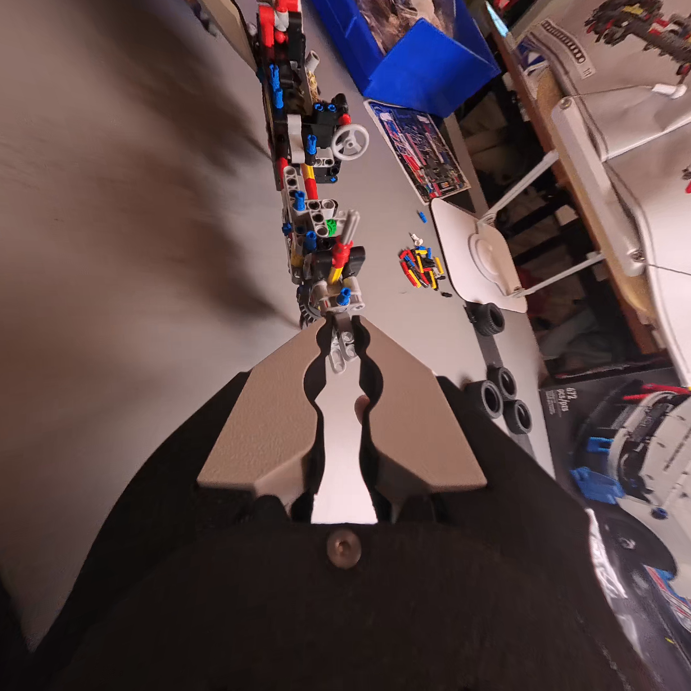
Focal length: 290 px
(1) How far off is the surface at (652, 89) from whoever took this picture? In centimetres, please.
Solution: 28.5 centimetres
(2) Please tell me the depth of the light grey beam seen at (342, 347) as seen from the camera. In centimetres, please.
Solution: 14.6 centimetres
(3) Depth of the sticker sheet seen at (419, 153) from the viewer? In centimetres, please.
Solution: 45.3 centimetres
